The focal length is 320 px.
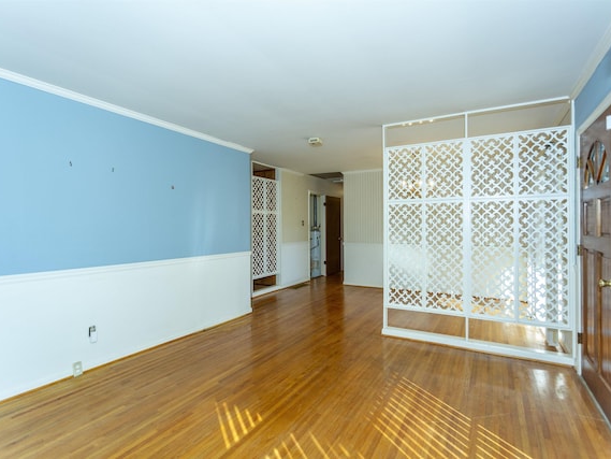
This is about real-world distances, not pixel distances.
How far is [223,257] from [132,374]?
1.84 m

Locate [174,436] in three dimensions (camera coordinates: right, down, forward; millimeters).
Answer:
(-824, 1307, 2008)

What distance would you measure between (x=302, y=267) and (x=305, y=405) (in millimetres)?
4882

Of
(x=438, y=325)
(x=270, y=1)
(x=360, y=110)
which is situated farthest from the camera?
(x=438, y=325)

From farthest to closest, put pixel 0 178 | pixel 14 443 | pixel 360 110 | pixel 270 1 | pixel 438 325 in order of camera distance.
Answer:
pixel 438 325 > pixel 360 110 > pixel 0 178 > pixel 14 443 > pixel 270 1

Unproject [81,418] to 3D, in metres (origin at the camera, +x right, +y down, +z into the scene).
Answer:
(-1.55, 1.31, 2.23)

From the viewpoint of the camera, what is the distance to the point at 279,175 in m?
6.44

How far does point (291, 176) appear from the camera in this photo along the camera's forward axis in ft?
22.3

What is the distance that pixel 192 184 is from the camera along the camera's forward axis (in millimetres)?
3969

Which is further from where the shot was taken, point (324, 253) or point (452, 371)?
point (324, 253)

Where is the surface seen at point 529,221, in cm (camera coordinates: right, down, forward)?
(223, -7, 308)

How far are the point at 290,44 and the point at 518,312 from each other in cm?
317

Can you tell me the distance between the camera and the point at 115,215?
3.14 m

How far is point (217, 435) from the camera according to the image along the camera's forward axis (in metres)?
2.01

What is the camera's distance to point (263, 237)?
596 cm

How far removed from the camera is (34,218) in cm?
260

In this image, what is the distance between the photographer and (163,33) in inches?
76.1

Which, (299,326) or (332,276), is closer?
(299,326)

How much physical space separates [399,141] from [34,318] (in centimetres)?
451

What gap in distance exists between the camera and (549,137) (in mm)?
3574

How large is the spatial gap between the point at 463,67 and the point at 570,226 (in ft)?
5.98

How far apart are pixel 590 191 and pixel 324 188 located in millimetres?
5988

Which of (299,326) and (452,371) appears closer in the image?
(452,371)
